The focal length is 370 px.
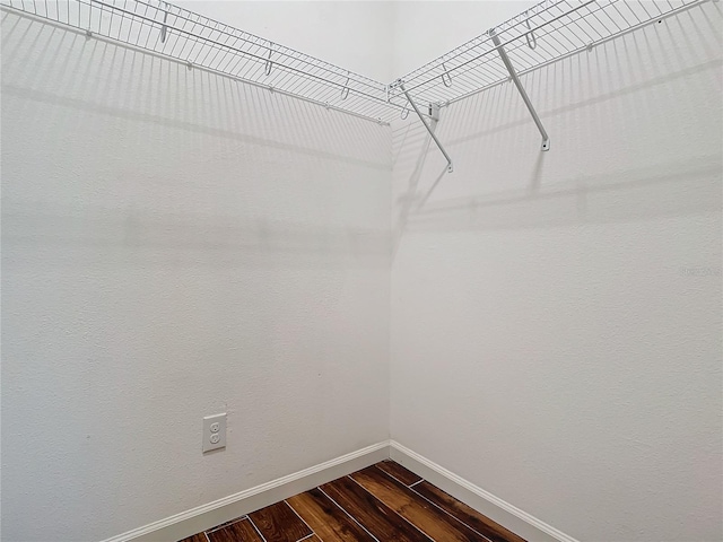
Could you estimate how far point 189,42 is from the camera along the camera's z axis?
3.94 feet

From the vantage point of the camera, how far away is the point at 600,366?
1.03 m

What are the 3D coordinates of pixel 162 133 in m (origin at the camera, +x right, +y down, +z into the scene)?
(-0.63, -0.43, 1.15)

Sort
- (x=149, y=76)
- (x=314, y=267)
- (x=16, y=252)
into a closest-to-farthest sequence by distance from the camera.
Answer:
(x=16, y=252) < (x=149, y=76) < (x=314, y=267)

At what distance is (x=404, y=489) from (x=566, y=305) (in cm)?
97

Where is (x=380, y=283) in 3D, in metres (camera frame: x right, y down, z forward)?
(0.09, 0.06, 1.69)

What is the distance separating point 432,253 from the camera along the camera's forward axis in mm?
1521

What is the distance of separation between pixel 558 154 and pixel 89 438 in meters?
1.62

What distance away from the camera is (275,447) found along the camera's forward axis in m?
1.39

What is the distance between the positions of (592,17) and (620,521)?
55.2 inches

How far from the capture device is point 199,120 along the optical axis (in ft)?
4.00

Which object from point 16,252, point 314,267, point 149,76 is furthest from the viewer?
point 314,267

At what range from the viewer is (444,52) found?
58.9 inches

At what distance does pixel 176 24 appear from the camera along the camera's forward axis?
3.86ft

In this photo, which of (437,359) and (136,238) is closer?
(136,238)

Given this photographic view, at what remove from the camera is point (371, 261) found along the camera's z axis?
1657 mm

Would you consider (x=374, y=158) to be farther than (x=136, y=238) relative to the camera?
Yes

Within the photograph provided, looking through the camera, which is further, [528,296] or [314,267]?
[314,267]

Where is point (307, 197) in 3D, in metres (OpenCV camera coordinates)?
(-0.21, -0.30, 1.46)

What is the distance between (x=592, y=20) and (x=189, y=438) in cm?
177

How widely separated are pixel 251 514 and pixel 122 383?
26.4 inches

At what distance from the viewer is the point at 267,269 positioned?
1.36 meters

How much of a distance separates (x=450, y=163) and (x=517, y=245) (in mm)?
441
